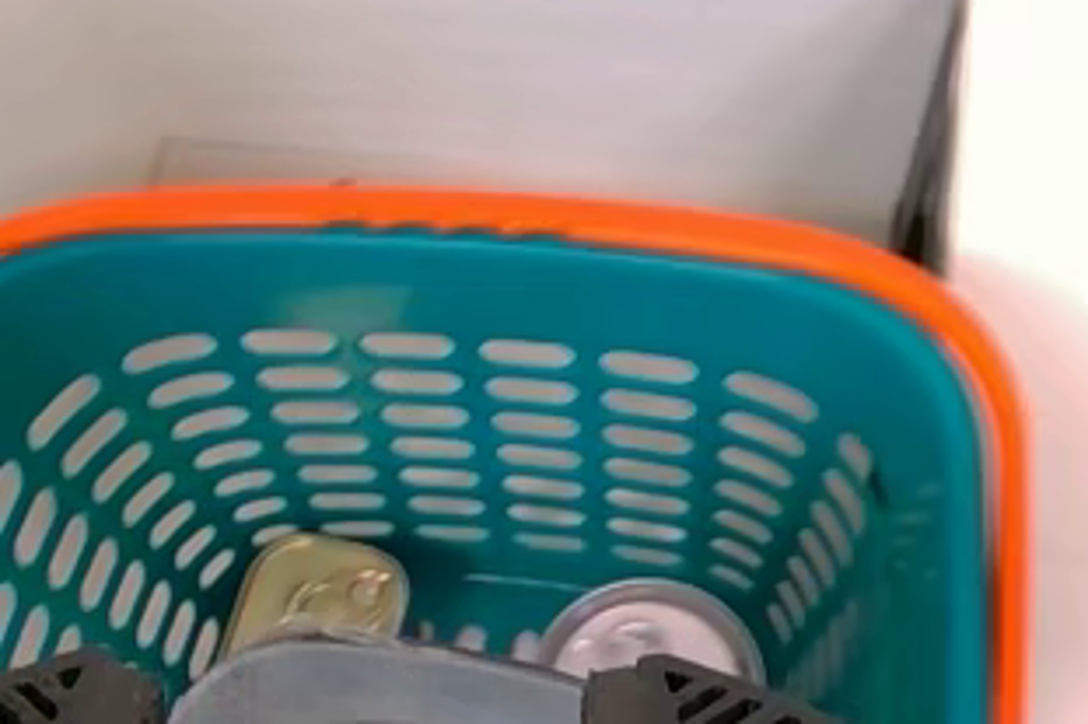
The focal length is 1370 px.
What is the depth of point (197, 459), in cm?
44.5
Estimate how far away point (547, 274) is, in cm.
35.2
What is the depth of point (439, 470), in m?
0.452
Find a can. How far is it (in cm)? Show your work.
Location: (627, 620)
Edges: (555, 623), (747, 631)
Size in the image = √((747 − 555)² + (631 − 623)²) = 192 px
Actual size ≈ 4.7 cm
Depth = focal length × actual size ÷ size in the image = 1370 × 4.7 ÷ 192 = 33.5 cm
